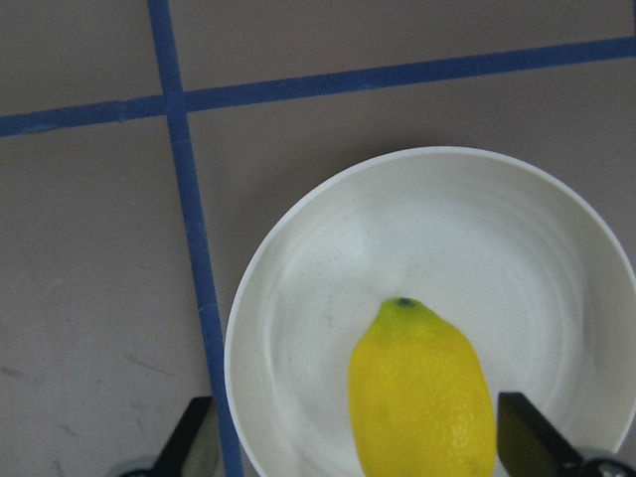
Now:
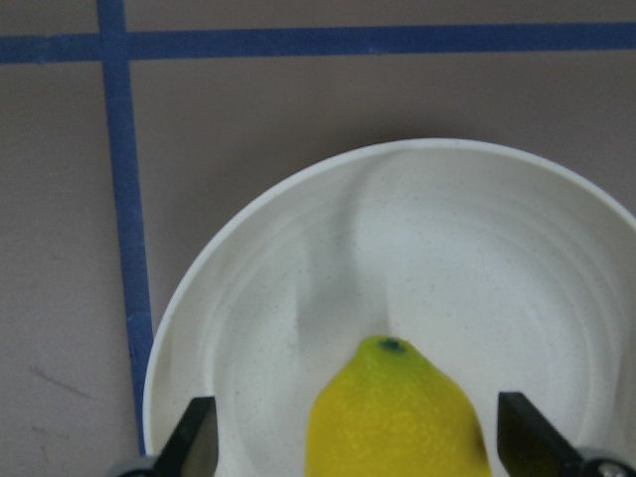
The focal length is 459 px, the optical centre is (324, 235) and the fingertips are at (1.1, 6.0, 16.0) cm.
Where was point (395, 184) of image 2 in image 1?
[394, 184]
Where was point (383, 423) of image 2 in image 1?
[404, 354]
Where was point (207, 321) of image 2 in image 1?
[263, 303]
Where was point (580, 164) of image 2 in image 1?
[534, 157]
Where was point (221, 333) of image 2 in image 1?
[273, 313]
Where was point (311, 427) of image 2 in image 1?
[352, 370]
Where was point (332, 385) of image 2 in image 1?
[363, 337]
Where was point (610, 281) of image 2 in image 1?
[567, 243]
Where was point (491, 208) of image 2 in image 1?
[469, 195]
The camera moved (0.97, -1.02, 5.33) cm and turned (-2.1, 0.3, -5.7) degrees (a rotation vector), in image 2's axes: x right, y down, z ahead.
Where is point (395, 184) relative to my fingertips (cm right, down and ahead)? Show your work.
Match in image 1: (394, 184)
Lens distortion: small, but the parallax is too slight for a reliable depth
Estimated depth ≈ 16.4 cm
Right of the camera = (x - centre x) × depth / focal length = (395 - 324) × 16.4 / 459 = 2.5 cm
Down from the camera = (y - centre y) × depth / focal length = (184 - 235) × 16.4 / 459 = -1.8 cm
From the fingertips = (right, down, depth) - fingertips = (2.5, -1.8, 16.4) - (1.1, 6.0, 16.0) = (1.4, -7.8, 0.4) cm
Would closing now pinch that exact spot? no
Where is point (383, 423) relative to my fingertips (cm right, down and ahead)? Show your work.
Match in image 1: (404, 354)
Lens distortion: small
Corrected for the turn = (404, 354) rotated by (2.1, -0.3, 5.7) degrees = (390, 343)
Disparity in y = 343 - 423 = -80 px
Pixels from centre = 343 - 235 = 108 px
Depth = (focal length × move down - pixels from centre × move ahead) / disparity = (459 × (-1.02) - 108 × 5.33) / (-80) = (-468.18 - 575.64) / (-80) = -1043.82 / (-80) = 13.0 cm
Right of the camera = (x - centre x) × depth / focal length = (383 - 324) × 13.0 / 459 = 1.7 cm
Down from the camera = (y - centre y) × depth / focal length = (423 - 235) × 13.0 / 459 = 5.3 cm
From the fingertips = (right, down, depth) - fingertips = (1.7, 5.3, 13.0) - (1.1, 6.0, 16.0) = (0.6, -0.7, -3.0) cm
Would closing now pinch that exact spot? maybe
